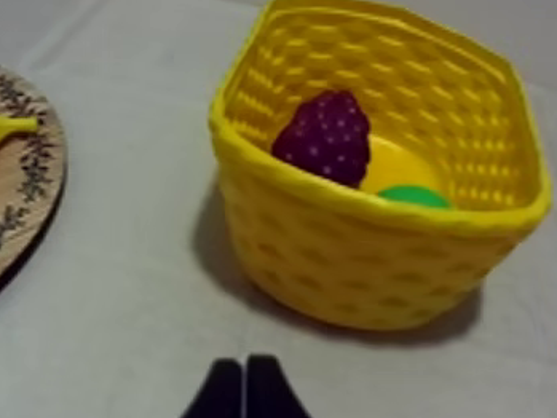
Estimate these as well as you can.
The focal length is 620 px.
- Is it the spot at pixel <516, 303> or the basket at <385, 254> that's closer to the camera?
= basket at <385, 254>
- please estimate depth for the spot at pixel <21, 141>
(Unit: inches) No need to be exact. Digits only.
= 15
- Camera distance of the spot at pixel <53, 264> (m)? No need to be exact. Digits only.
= 0.33
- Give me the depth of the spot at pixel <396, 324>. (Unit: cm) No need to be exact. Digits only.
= 32
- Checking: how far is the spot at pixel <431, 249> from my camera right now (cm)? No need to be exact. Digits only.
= 27
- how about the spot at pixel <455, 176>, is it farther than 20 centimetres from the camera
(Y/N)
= Y
